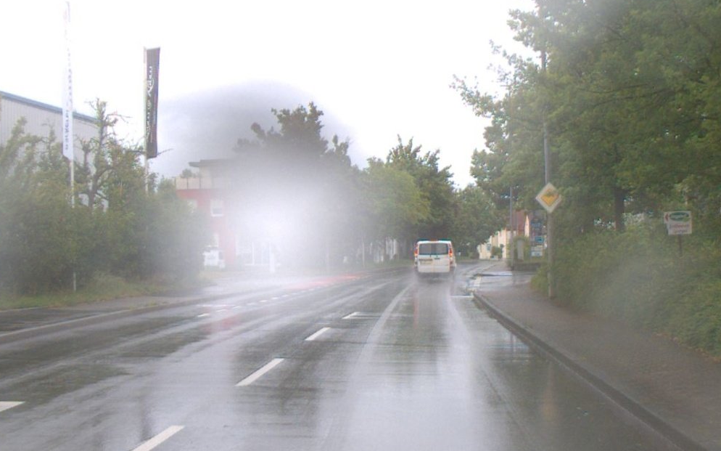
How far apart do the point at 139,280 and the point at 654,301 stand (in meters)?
21.8

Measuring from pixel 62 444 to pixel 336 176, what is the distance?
60.9 meters

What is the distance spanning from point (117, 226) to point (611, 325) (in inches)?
668

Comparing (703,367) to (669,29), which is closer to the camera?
(703,367)

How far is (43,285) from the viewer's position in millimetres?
29423

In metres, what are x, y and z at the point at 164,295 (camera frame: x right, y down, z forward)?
(-5.62, 1.92, 33.84)

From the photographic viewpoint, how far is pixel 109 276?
3490 cm

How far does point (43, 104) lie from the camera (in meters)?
38.4

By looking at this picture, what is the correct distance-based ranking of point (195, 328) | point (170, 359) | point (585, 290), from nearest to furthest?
point (585, 290) → point (170, 359) → point (195, 328)

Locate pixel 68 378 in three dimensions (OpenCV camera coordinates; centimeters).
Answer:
(-714, 358, 2897)

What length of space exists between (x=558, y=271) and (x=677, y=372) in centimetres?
1680

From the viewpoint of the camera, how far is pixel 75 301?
91.4 feet

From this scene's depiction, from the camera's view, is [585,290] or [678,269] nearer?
[678,269]

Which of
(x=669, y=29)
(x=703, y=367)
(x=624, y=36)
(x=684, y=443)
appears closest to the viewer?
(x=684, y=443)

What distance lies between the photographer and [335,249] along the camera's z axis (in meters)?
72.1

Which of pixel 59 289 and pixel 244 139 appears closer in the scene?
pixel 59 289

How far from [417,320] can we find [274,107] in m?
20.8

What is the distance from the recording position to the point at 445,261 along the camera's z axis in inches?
2099

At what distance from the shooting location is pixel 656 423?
9.92 m

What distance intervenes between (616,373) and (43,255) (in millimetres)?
19281

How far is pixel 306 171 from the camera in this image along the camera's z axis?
66.8 m

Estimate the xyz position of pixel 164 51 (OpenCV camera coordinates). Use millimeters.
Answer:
(-6378, -5376, 38501)

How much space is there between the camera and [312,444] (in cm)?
911
